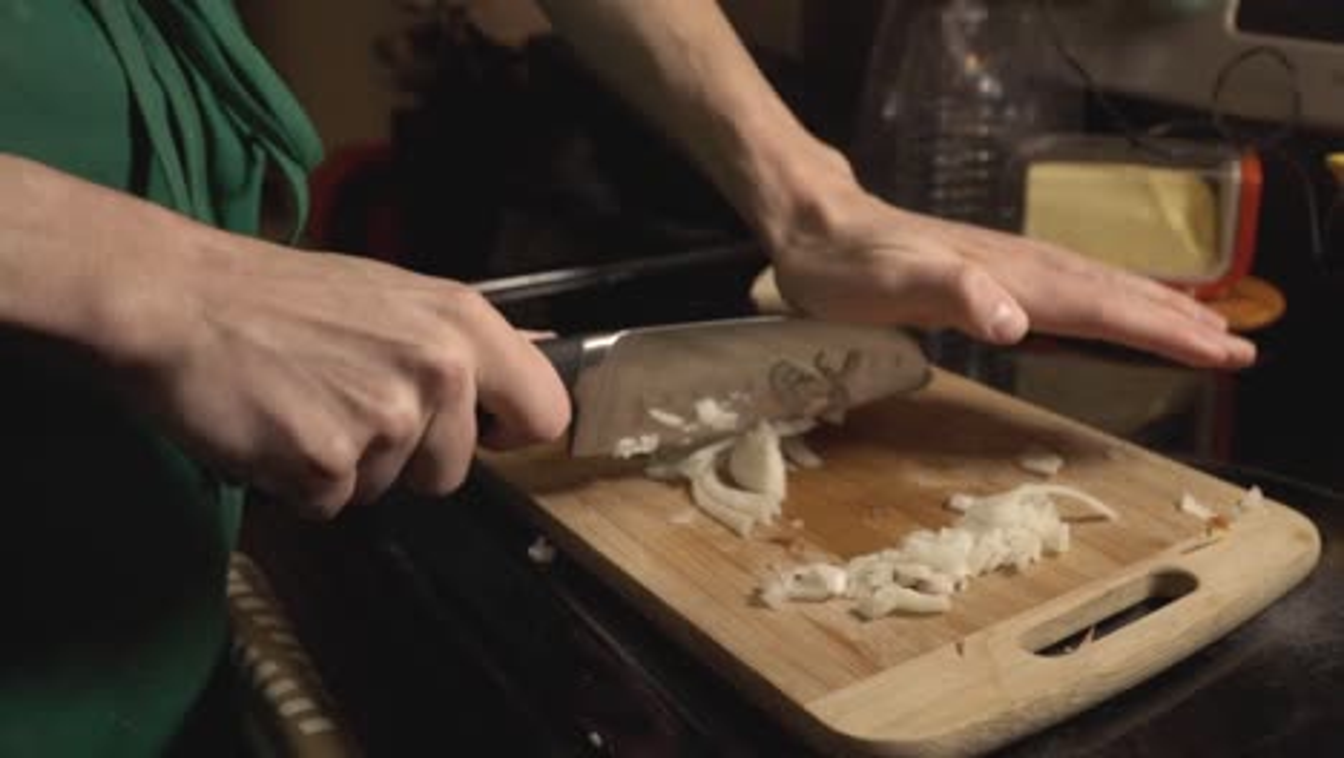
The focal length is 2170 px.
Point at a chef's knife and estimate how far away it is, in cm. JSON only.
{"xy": [722, 377], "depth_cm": 103.9}
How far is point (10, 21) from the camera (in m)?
0.842
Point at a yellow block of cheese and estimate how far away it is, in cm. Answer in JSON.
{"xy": [1127, 216], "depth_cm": 121.6}
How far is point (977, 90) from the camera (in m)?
1.467
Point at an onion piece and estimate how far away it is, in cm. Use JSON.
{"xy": [900, 604], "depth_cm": 89.3}
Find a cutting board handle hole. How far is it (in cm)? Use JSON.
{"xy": [1109, 613], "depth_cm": 92.0}
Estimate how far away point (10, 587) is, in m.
0.862
